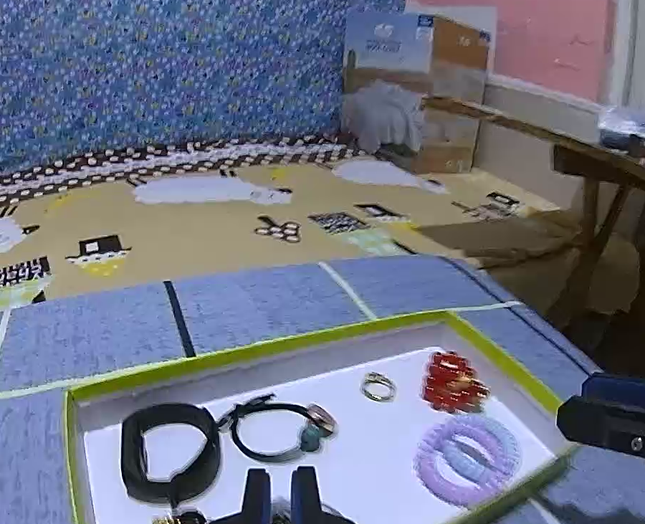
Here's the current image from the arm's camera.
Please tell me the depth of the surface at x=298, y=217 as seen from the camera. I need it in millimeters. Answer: 817 mm
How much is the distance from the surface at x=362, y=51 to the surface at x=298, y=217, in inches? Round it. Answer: 34 in
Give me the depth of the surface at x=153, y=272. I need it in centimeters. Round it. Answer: 57 cm
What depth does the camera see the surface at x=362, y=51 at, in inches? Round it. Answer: 54 in
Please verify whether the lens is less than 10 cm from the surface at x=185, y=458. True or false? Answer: False
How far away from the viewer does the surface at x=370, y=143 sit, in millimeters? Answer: 1459 mm
